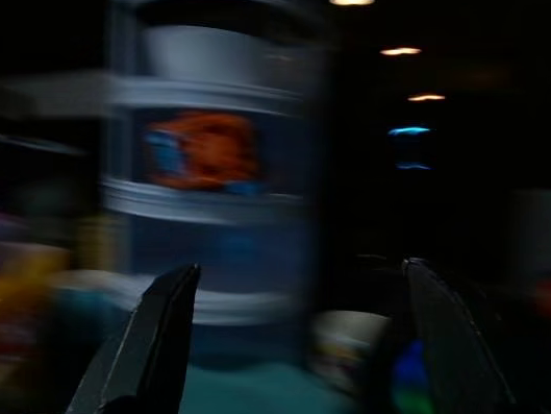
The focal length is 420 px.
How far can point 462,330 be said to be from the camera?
0.259 feet

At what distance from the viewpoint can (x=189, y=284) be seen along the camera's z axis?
9.4cm

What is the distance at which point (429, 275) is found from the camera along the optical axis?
96mm

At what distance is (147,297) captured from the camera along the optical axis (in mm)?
83

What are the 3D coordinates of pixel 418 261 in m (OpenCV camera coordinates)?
(0.035, 0.013, 0.105)

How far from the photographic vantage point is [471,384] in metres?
0.074

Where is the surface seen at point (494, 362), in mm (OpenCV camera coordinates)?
(35, 25, 68)

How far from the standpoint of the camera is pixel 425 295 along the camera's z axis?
0.096m

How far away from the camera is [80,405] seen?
6.3cm

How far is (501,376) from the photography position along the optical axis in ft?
0.216

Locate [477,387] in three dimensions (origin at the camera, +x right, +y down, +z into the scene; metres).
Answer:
(0.034, 0.031, 0.071)

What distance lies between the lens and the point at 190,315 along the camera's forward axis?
96 mm
